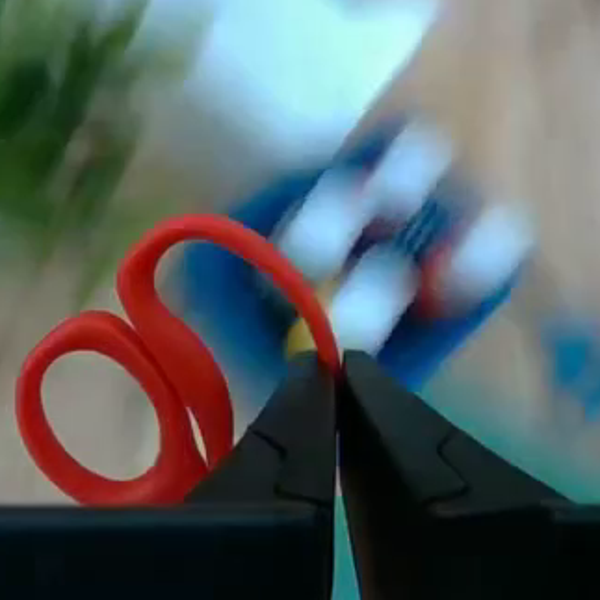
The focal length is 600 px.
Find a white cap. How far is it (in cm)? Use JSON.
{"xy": [378, 290], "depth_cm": 22.8}
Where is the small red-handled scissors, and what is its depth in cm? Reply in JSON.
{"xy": [155, 348], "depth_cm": 10.2}
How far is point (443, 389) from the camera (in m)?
0.336
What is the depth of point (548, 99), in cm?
43.6
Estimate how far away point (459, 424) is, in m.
0.334
